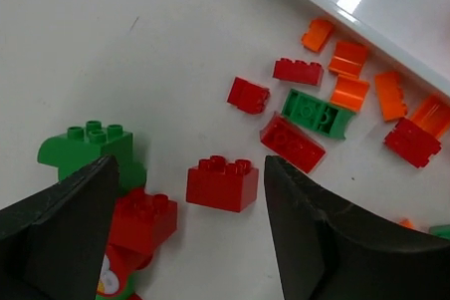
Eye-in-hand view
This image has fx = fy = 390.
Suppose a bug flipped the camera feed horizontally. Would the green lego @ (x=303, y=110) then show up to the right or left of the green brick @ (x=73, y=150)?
Left.
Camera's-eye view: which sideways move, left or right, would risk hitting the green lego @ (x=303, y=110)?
Right.
